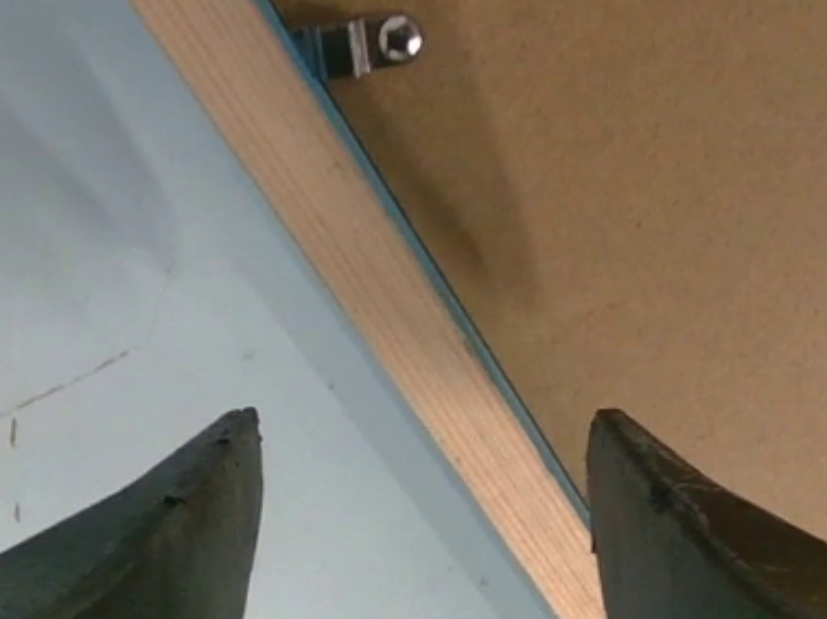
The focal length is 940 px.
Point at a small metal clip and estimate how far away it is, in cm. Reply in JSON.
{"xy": [375, 40], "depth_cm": 14.0}
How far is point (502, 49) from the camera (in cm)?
14.4
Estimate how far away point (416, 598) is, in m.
0.205
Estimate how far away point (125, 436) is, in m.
0.180
